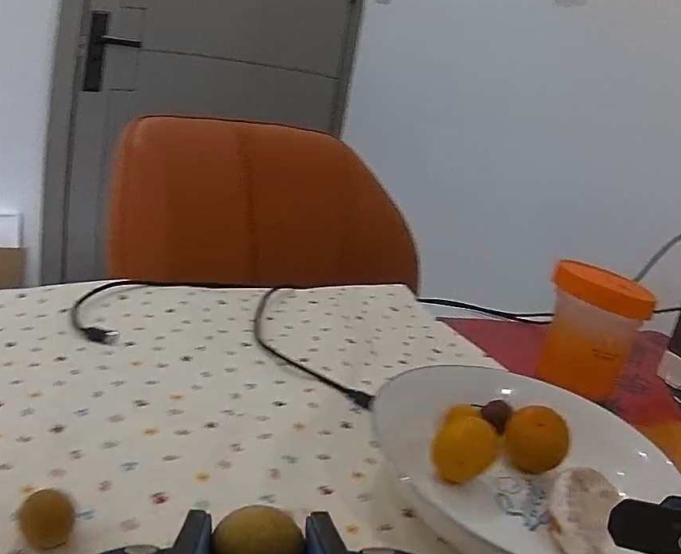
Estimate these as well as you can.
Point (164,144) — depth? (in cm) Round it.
63

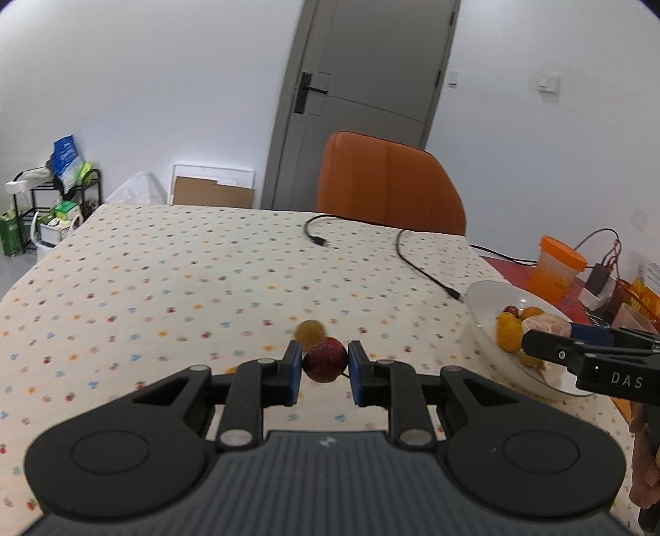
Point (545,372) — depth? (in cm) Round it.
25

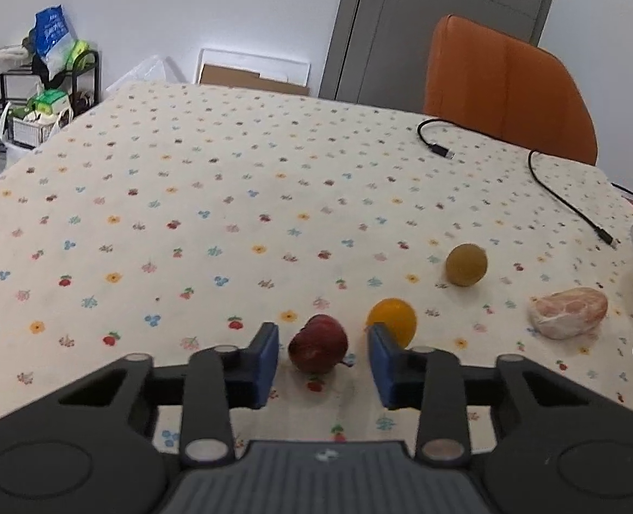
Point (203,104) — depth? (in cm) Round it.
39

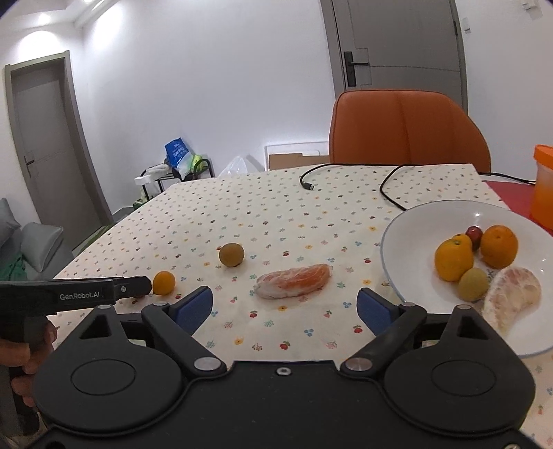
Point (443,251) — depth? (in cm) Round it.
19

